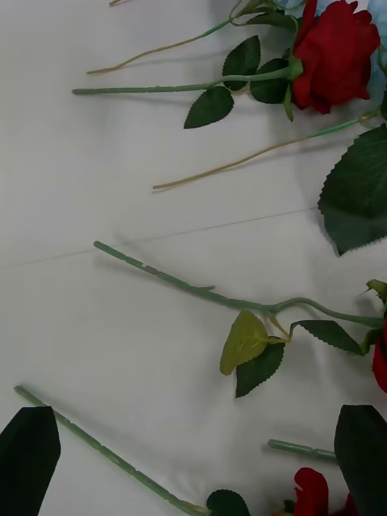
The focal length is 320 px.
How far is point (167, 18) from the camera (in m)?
0.382
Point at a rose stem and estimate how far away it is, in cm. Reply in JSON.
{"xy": [205, 293], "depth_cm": 27.3}
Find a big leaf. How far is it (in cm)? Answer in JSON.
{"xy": [354, 203], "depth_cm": 26.0}
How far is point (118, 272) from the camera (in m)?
0.294
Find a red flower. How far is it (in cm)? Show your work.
Position in the image: (334, 56)
Endpoints: (294, 48), (370, 64)
Apparent span = sqrt((370 - 294)**2 + (64 - 48)**2) = 78 px
Physical span ~ 6.4 cm
Distance = focal length * physical span / apparent span = 320 * 6.4 / 78 = 26.3 cm
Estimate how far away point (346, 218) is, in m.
0.264
